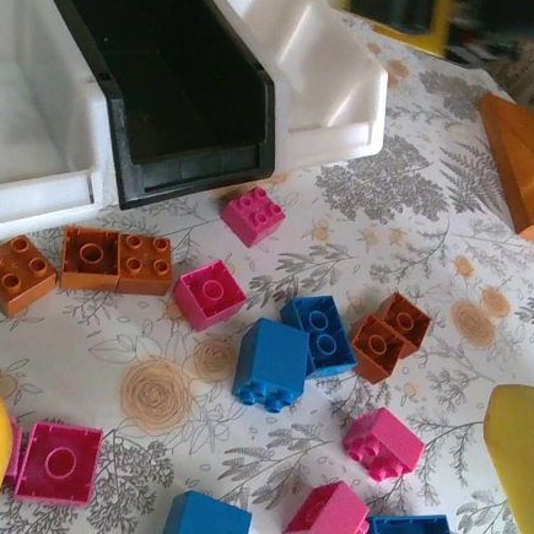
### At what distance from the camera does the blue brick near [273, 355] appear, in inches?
10.5

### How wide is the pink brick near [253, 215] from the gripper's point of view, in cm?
3.6

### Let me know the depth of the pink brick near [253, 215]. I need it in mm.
333

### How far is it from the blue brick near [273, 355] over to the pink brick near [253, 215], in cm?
10.5

